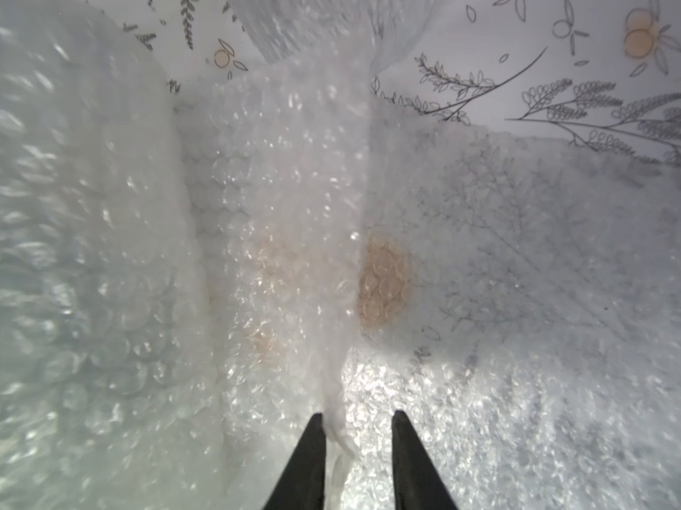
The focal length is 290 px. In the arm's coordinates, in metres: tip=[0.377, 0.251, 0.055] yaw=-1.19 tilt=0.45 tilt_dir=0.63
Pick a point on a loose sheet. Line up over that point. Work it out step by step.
Loose sheet: pixel (521, 316)
Where the gripper would land: (366, 378)
Gap right in the picture ≈ 0.065 m
Gap up in the picture ≈ 0.029 m
Picture right, in the arm's axes = (cos(yaw), sin(yaw)) = (cos(-1.19), sin(-1.19)) = (0.372, -0.928)
Picture up, in the arm's axes = (-sin(yaw), cos(yaw)) = (0.928, 0.372)
Move = gap right · picture right + gap up · picture up = 0.065 · (0.372, -0.928) + 0.029 · (0.928, 0.372) = (0.051, -0.050) m
Goal = tip + move = (0.377, 0.251) + (0.051, -0.050) = (0.428, 0.201) m
Length of the move = √(0.051² + (-0.050)²) = 0.071 m
Already lined up (within 0.02 m)? 0.071 ≥ 0.02, so no
